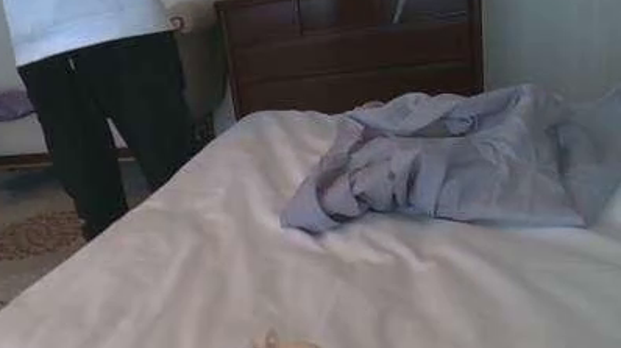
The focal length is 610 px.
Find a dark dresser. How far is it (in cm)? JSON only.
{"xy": [326, 50], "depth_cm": 275.6}
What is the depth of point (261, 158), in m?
1.18
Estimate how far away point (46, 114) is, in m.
1.40
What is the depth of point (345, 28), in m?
2.69
